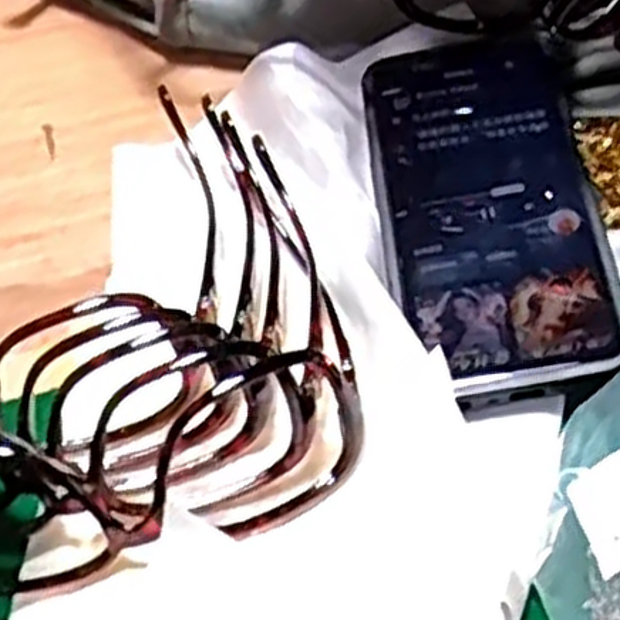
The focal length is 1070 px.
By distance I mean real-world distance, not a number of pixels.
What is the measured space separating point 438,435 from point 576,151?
0.145 m

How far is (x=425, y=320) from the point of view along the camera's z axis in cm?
36.9

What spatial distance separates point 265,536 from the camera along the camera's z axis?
1.045ft

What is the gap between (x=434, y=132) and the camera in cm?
41.8

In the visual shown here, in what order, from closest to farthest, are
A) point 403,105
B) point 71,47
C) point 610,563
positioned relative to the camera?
point 610,563 < point 403,105 < point 71,47

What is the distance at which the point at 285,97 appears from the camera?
0.425 meters

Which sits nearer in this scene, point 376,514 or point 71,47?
point 376,514

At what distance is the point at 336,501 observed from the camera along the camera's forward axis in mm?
322

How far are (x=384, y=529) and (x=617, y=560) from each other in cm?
7.0

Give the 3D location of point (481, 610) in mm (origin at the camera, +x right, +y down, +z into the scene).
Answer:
(51, 90, 314)

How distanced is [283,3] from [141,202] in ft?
0.373

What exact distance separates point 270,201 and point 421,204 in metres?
0.056

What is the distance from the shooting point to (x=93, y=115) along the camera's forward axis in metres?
0.467

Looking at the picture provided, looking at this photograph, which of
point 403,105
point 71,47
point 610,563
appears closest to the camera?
point 610,563

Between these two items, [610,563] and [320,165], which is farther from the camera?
[320,165]

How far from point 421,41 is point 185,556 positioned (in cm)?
23.7

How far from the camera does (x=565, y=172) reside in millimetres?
395

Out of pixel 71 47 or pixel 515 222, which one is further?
pixel 71 47

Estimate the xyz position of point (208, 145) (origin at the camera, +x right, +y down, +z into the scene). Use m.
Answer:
(-0.038, -0.062, 0.415)

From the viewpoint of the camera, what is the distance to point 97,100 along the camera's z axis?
1.553ft

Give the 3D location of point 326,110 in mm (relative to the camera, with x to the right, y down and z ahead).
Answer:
(7, -79, 428)

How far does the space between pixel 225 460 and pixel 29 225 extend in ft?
0.479

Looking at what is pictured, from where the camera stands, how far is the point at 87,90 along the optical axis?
0.477 m
